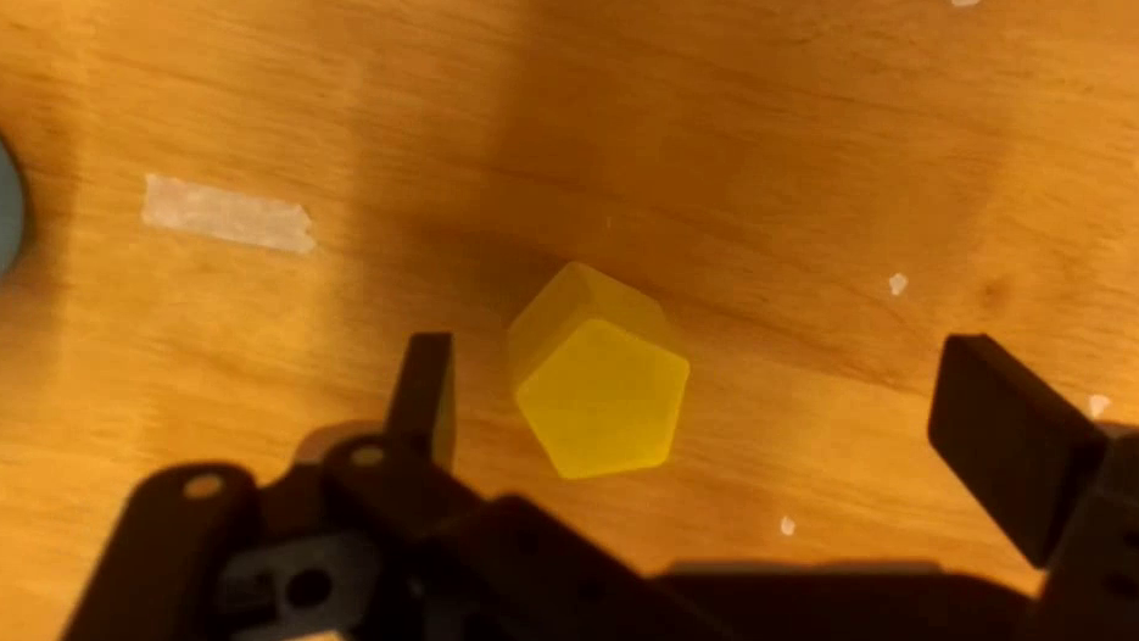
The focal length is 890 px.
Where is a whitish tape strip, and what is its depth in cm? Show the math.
Location: (194, 208)
Endpoints: (144, 198), (308, 229)
Apparent span = √((308 − 144)² + (229 − 198)²) = 167 px
Actual span ≈ 4.1 cm
Distance = focal length × actual span / apparent span = 890 × 4.1 / 167 = 21.9 cm
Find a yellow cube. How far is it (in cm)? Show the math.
Location: (601, 367)
Endpoints: (553, 279), (642, 467)
Apparent span = √((642 − 553)² + (467 − 279)²) = 208 px
Actual span ≈ 5.2 cm
Distance = focal length × actual span / apparent span = 890 × 5.2 / 208 = 22.2 cm
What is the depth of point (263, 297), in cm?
23.1
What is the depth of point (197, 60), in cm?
21.1
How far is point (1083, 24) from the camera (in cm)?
21.8
